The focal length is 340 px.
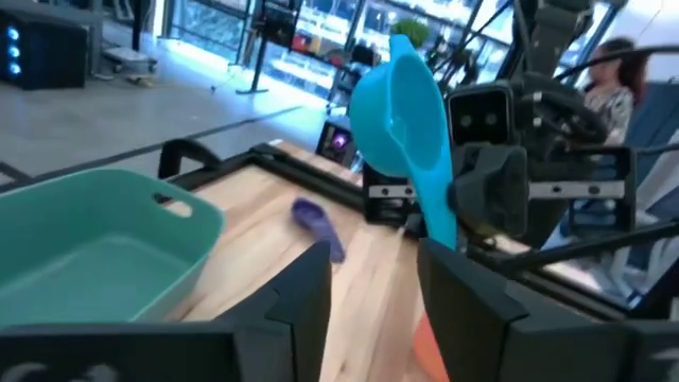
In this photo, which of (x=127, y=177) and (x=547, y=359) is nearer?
(x=547, y=359)

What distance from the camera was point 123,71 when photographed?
11.025ft

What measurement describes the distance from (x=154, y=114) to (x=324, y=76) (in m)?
1.881

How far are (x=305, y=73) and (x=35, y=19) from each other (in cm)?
238.4

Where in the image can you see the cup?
(401, 101)

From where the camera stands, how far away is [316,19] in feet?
11.713

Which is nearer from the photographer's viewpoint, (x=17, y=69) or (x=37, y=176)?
(x=37, y=176)

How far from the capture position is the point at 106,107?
2.741m

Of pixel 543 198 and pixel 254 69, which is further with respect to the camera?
pixel 254 69

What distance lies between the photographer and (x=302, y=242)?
1.579ft

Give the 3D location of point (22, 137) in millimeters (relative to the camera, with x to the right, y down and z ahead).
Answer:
(-1888, -342, 2008)

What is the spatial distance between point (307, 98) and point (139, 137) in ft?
6.870

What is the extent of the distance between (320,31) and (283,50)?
2.130 feet

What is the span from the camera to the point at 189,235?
0.358 m

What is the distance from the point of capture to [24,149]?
1.902 m

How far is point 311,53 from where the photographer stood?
12.070 ft

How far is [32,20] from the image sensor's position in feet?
7.854

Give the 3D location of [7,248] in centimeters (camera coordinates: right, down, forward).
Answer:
(-27.5, 4.4, 28.0)
